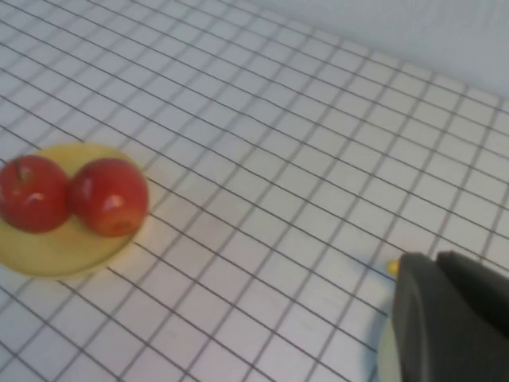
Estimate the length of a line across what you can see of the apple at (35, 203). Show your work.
True span ≈ 8.5 cm
Opposite edges: (35, 155), (35, 232)
Span in the image = 232 − 155 = 77 px
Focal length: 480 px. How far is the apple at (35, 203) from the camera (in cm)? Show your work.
Depth = focal length × true span ÷ span in the image = 480 × 8.5 ÷ 77 = 53.0 cm
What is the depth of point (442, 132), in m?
0.678
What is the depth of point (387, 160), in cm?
64.5
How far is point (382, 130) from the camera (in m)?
0.680
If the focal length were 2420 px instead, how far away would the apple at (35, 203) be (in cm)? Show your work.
Depth = focal length × true span ÷ span in the image = 2420 × 8.5 ÷ 77 = 267.1 cm
